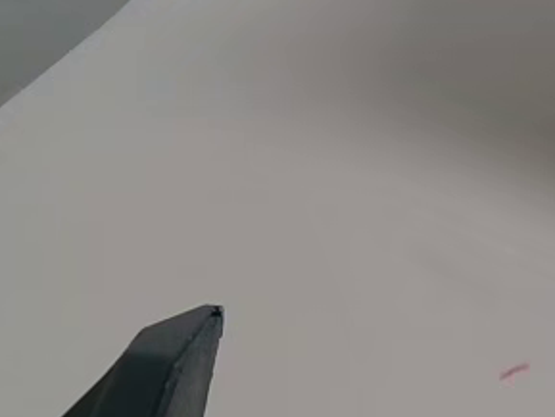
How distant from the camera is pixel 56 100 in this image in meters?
0.358

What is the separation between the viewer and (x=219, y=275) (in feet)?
0.790

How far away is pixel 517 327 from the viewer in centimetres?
20.1

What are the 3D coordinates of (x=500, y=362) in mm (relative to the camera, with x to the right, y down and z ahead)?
(59, 41, 193)

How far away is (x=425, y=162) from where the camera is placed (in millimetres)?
270

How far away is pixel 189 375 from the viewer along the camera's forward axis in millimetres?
88

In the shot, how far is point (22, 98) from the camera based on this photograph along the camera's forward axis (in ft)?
1.216

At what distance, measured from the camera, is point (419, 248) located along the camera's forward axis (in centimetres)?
23.3

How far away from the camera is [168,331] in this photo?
0.305 feet

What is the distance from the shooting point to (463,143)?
27.7 centimetres
